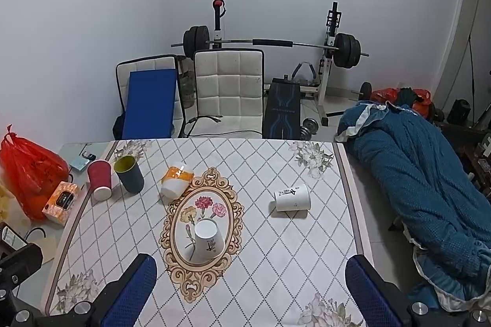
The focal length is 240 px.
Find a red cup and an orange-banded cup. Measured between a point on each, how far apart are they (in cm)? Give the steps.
Red cup: at (100, 180), depth ≈ 71.3 cm
Orange-banded cup: at (176, 182), depth ≈ 72.4 cm
Difference across the image ≈ 28.2 cm
Depth difference = 72.4 − 71.3 = 1.1 cm
Distance = √(difference across the image² + depth difference²) = √(28.2² + 1.1²) = 28.2 cm
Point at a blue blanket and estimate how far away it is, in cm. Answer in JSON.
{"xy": [430, 197], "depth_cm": 111.7}
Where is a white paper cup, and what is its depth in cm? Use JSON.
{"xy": [207, 240], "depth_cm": 56.1}
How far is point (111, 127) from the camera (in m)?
1.318
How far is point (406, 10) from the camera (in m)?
1.491
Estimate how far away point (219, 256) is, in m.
0.615
